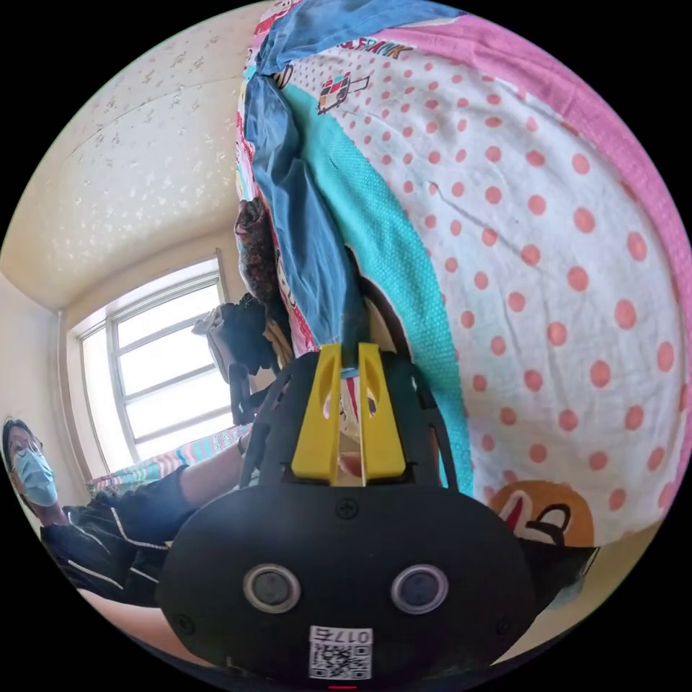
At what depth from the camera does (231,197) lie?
0.96 meters

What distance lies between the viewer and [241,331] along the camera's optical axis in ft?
1.97

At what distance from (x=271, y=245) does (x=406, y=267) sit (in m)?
0.48

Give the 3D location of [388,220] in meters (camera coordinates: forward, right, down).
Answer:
(0.109, 0.026, -0.082)

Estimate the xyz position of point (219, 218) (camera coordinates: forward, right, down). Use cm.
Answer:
(108.2, -90.8, -95.1)

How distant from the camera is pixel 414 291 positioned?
111 mm

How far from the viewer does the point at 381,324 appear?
154 millimetres

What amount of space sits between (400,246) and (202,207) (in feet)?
5.08

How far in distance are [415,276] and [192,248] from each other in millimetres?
1869

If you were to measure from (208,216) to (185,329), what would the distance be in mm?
878

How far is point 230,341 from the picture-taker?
586 mm

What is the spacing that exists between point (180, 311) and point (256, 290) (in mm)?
1343

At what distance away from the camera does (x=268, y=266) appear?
50.8cm

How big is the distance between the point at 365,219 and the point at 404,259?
0.148 ft

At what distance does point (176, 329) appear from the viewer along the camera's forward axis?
4.186ft

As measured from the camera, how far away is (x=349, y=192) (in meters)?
0.12

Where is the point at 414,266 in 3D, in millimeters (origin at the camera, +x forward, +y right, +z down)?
(107, 39, -50)

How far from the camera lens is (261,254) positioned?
1.513ft
